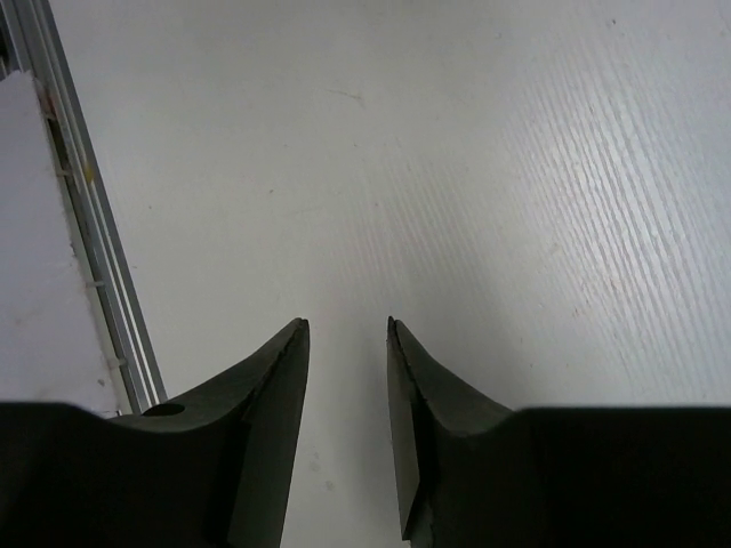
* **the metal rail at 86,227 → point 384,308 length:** 9.9 inches
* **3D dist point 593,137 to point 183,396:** 8.8 inches
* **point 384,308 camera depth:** 10.3 inches
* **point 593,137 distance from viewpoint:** 8.7 inches
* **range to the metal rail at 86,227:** 13.7 inches
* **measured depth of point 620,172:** 8.6 inches
